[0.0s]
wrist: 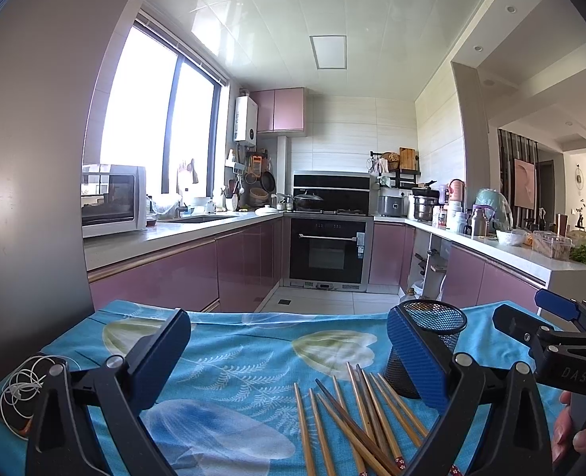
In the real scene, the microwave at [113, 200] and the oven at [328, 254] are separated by 7 ft, point to point.
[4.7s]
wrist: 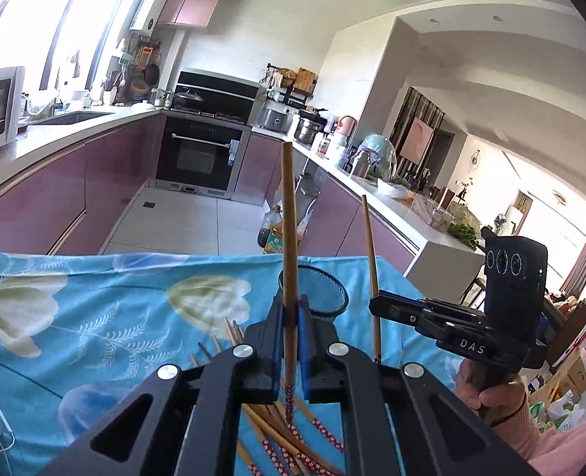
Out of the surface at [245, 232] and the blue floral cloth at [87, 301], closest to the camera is the blue floral cloth at [87, 301].
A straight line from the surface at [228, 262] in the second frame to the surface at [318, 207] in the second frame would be 4 ft long.
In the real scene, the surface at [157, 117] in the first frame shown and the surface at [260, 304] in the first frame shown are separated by 6 ft, point to point.
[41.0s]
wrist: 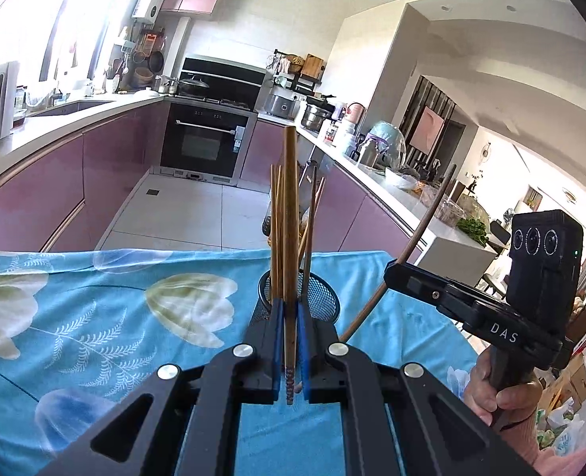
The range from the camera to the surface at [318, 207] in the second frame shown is 5 ft.
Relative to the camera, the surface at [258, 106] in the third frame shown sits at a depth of 8 ft.
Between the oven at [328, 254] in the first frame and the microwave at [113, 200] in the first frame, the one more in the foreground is the microwave.
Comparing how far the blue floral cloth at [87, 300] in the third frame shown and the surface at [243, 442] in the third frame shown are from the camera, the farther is the blue floral cloth at [87, 300] in the third frame shown.
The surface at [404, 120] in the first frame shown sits 9 ft from the camera.
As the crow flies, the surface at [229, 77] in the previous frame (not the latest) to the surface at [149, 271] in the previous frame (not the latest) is 9 ft.
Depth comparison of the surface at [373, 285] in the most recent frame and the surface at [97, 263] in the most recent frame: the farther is the surface at [373, 285] in the most recent frame.
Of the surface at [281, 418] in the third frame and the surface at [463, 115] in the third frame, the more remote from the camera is the surface at [463, 115] in the third frame.
